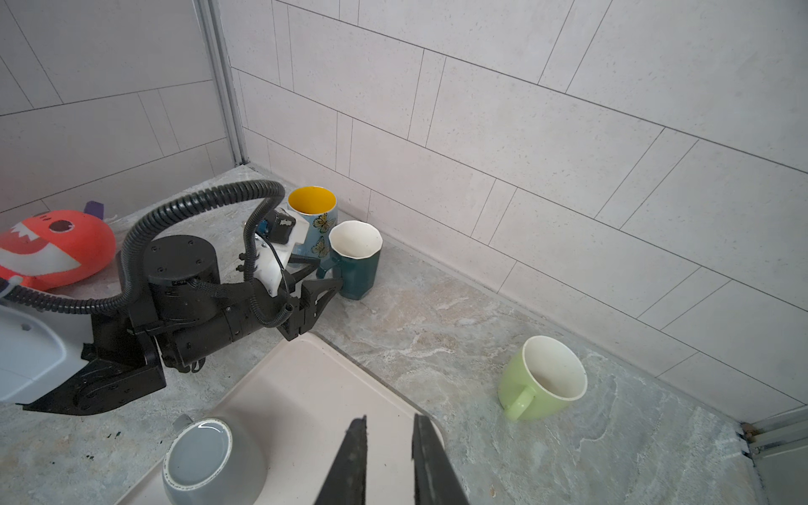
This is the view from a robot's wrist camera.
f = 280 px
lateral correction for the teal mug @ (354, 235)	left
hand lateral shift for the light green mug @ (551, 372) (centimetres; positive means right)	23
depth reading for the teal mug @ (354, 235) (centimetres)	48
